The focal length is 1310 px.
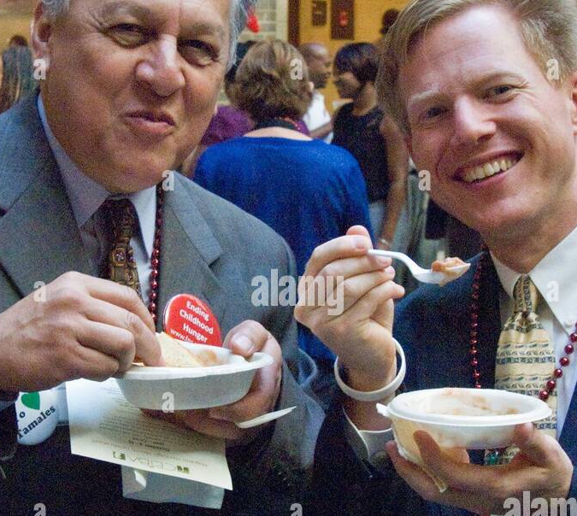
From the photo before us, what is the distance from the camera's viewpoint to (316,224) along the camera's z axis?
4.73 meters

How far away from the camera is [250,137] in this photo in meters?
4.89

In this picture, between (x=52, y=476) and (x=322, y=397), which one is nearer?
(x=52, y=476)

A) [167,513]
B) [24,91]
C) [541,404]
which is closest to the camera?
[541,404]

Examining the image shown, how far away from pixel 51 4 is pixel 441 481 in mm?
820

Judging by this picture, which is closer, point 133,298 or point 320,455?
point 133,298

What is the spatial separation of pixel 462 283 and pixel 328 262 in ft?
1.32

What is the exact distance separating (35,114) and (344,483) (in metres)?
0.68

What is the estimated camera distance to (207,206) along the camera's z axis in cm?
203

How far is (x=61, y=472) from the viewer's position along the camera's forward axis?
1711 millimetres

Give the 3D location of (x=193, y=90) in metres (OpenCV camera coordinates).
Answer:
(-0.13, -0.22, 1.77)

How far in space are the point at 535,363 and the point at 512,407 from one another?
0.32 meters

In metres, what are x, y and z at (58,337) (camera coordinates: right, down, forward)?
(-0.26, 0.09, 1.49)

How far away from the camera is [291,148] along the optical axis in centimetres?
479

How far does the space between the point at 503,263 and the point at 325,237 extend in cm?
278

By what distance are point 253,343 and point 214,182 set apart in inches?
123

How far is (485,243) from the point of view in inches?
77.7

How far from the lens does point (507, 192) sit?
72.6 inches

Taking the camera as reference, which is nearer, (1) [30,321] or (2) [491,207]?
(1) [30,321]

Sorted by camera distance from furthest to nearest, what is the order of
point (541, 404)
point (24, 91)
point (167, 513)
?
point (24, 91) > point (167, 513) > point (541, 404)

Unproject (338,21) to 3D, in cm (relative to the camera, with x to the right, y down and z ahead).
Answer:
(64, -303, 1705)

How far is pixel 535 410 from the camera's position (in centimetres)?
149

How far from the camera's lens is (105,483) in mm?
1733
